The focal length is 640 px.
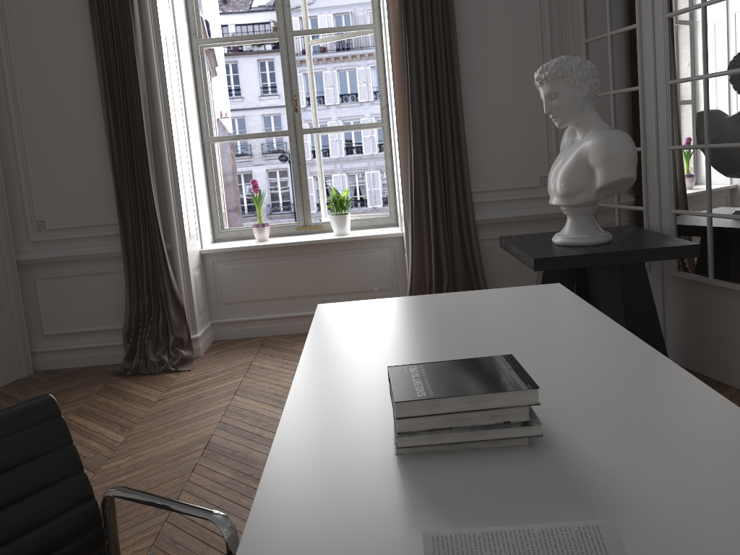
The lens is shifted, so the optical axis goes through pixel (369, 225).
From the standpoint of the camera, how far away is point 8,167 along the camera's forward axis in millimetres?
4256

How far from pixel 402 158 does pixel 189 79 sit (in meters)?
1.75

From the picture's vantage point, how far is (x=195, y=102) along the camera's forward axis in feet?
15.8

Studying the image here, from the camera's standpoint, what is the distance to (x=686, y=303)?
3346mm

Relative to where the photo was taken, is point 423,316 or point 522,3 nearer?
point 423,316

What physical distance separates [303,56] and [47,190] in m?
4.05

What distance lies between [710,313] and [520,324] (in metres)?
1.83

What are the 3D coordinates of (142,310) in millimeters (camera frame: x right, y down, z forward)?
(-1515, 563, 4246)

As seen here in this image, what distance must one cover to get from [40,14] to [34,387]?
2.40m

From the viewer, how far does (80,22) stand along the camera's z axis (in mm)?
4152

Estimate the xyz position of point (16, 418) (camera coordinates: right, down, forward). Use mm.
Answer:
(-586, 320, 1059)

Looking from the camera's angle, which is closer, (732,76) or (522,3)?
(732,76)

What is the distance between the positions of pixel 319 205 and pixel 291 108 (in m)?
3.06

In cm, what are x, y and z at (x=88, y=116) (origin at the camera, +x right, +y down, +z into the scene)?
(-186, -72, 422)

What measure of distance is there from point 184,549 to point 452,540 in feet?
5.86

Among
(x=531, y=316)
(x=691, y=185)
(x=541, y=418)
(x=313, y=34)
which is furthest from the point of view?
(x=313, y=34)

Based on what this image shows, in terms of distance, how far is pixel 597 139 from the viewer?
9.58 feet

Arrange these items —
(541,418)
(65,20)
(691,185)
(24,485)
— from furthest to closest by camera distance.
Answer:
(65,20) → (691,185) → (541,418) → (24,485)

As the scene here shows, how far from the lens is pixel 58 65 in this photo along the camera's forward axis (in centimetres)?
418

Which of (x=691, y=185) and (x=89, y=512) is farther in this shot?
(x=691, y=185)

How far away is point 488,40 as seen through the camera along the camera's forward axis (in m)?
4.17

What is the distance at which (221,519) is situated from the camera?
38.0 inches

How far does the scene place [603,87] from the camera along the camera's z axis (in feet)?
12.4
